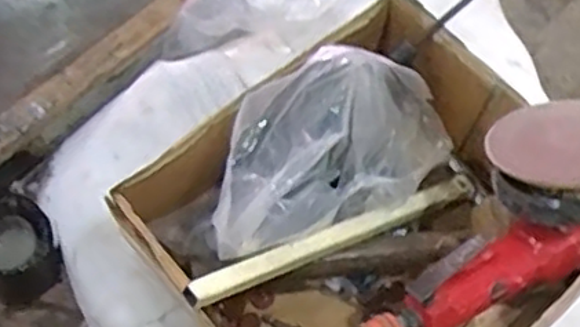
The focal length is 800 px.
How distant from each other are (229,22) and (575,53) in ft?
3.611

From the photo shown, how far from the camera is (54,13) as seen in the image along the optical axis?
0.849 meters

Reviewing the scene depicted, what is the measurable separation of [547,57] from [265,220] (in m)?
1.254

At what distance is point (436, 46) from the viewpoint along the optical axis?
0.691m

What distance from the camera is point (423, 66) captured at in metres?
0.704

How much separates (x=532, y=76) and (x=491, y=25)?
81mm

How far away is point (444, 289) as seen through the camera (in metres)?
0.593

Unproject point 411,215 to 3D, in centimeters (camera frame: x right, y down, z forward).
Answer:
(10.5, 4.6, 69.7)

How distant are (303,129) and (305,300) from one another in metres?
0.160

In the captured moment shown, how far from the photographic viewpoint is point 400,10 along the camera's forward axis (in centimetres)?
69.4

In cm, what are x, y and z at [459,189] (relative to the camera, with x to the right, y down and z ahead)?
(15.3, 2.4, 72.3)

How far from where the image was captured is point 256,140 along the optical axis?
63.3cm

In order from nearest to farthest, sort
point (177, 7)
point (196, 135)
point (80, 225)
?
point (196, 135) → point (80, 225) → point (177, 7)

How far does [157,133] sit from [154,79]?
0.070 meters

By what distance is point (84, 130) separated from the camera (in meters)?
0.814

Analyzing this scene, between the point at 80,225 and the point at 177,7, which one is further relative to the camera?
the point at 177,7

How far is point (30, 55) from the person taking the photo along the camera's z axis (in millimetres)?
831

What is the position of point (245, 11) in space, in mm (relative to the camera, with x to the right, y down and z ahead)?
(-43, -147, 776)

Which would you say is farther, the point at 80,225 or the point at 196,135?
the point at 80,225

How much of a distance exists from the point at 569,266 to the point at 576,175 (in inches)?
3.31

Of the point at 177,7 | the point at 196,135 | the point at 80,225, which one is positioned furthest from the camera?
the point at 177,7

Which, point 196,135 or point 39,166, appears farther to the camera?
point 39,166

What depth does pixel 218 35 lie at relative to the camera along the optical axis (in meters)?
0.835
